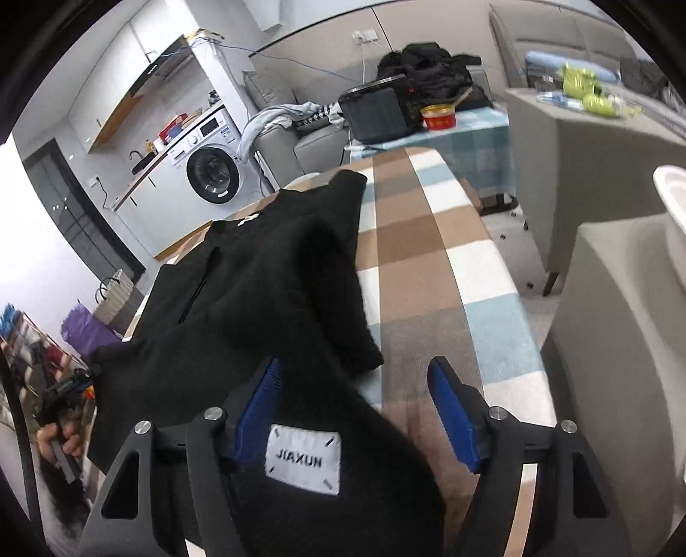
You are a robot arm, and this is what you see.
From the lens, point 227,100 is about one hundred thirty-seven centimetres away.
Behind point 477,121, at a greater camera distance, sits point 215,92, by sixty-three centimetres.
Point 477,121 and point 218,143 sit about one hundred seventy-eight centimetres from each other.
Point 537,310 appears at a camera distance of fifty-nine centimetres.
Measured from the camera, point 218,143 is one hundred fifty-seven centimetres away.
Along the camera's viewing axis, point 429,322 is nineteen centimetres out.
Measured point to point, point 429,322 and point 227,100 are two hundred ten centimetres apart.
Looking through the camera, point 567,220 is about forty-two centimetres away.
